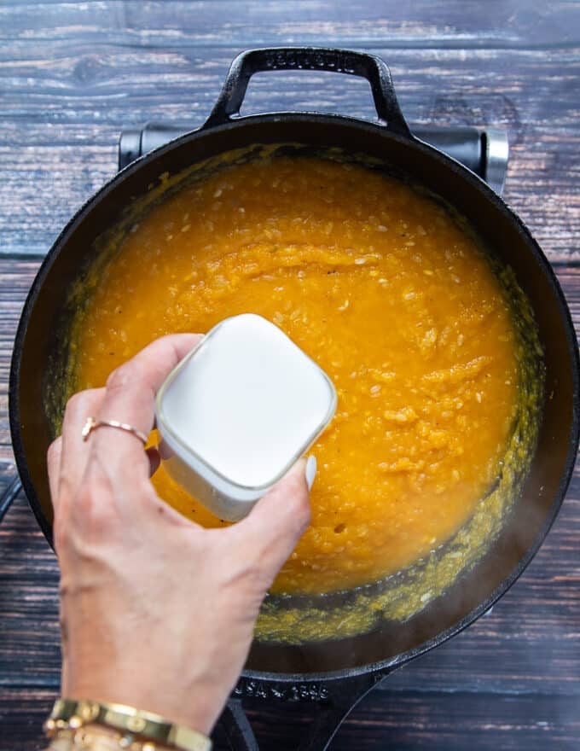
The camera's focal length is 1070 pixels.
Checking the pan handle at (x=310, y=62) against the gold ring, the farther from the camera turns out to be the pan handle.
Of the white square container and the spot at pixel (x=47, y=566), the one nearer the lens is the white square container.
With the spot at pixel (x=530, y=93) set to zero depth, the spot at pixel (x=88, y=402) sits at -17.1 cm.
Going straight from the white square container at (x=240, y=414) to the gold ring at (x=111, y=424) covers 5.4 cm.
